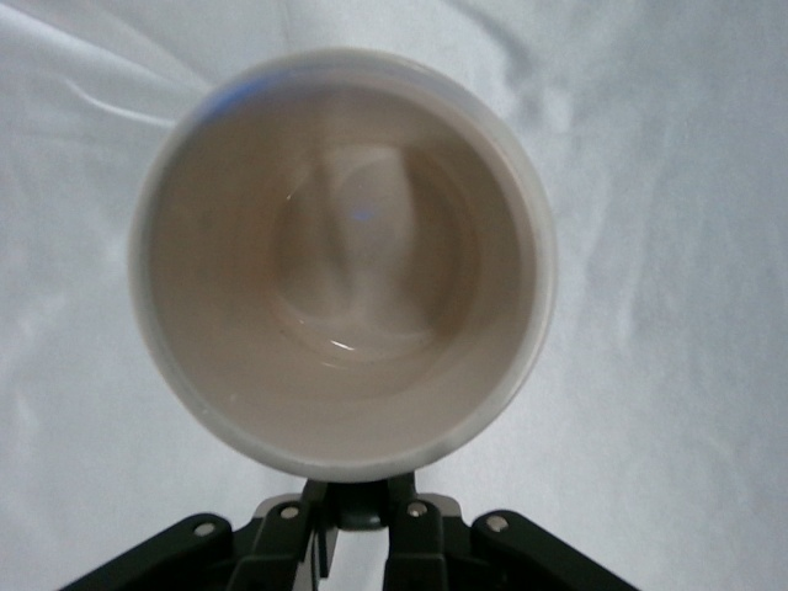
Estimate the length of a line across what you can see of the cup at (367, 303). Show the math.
True span ~ 10.5 cm
Opposite edges: (231, 81), (456, 447)
Span in pixels = sqrt((456 - 231)**2 + (447 - 81)**2) = 430 px
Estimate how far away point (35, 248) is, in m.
0.251
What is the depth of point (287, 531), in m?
0.109
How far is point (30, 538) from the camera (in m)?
0.265
